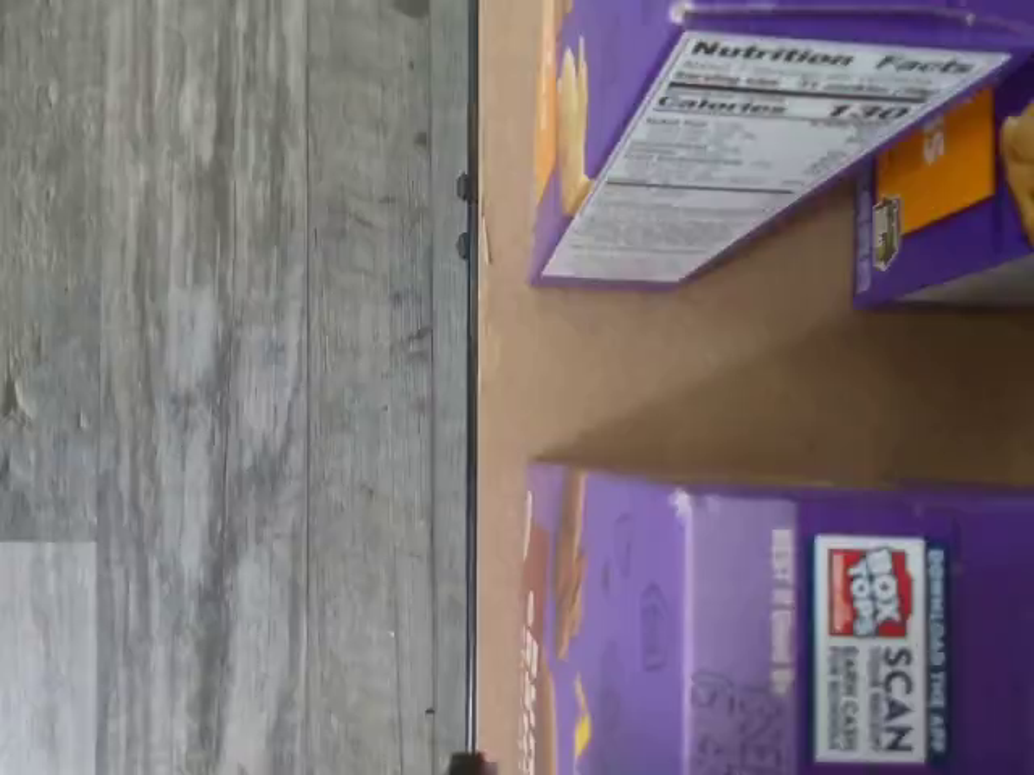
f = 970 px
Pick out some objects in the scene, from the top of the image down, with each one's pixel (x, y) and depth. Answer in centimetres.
- purple snack box: [671, 134]; 15.4 cm
- purple snack box: [978, 254]; 24.6 cm
- purple snack box: [689, 630]; 10.9 cm

